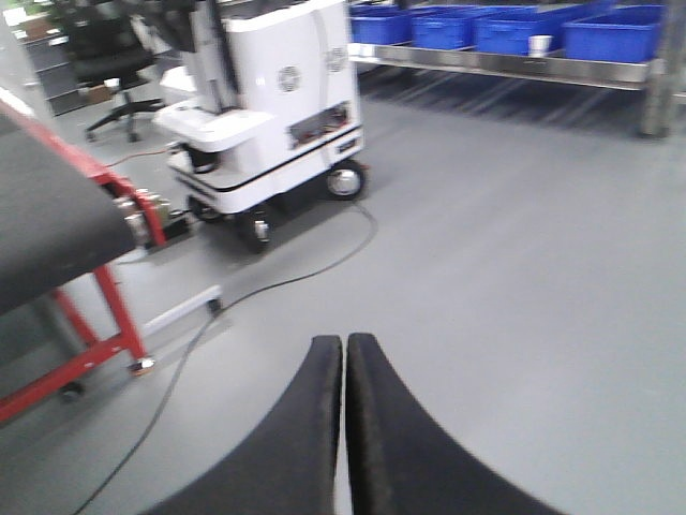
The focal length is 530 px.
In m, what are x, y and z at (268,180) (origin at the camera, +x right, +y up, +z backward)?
(-0.278, 0.225, -2.010)

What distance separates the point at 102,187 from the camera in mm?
934

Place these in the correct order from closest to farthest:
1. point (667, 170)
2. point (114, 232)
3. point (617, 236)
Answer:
1. point (114, 232)
2. point (617, 236)
3. point (667, 170)

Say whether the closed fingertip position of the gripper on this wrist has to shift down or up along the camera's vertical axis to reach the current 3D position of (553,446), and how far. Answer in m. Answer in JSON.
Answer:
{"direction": "down", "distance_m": 0.398}

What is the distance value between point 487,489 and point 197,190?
7.022 ft

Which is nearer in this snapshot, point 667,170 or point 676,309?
point 676,309

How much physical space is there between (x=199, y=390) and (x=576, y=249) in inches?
47.79

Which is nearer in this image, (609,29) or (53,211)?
(53,211)

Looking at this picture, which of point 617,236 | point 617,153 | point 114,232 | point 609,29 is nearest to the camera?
point 114,232

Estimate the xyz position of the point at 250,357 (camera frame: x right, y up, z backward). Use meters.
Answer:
(-0.255, -0.329, -1.480)

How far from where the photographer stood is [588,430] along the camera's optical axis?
1.13m

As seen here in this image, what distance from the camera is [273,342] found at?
150.8 cm

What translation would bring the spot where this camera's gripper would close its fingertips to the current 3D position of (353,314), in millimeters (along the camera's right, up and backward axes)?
(33, -189, -1426)

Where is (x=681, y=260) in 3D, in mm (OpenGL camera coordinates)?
(976, -58, -1540)

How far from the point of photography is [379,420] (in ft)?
0.25

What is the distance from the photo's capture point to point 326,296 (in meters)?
1.65

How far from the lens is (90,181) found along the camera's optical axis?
0.93 m

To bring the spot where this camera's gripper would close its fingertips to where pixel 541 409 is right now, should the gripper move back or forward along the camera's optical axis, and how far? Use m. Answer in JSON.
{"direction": "forward", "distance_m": 1.068}

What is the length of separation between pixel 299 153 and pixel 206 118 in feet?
1.20

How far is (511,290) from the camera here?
5.018 feet

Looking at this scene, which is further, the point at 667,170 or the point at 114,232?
the point at 667,170

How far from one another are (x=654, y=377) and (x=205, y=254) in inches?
63.38

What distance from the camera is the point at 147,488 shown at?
1.31 m

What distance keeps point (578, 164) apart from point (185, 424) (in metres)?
1.71

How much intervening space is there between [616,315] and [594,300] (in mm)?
76

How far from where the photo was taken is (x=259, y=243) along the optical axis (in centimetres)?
191.8

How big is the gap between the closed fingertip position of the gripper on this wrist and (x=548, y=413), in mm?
1205
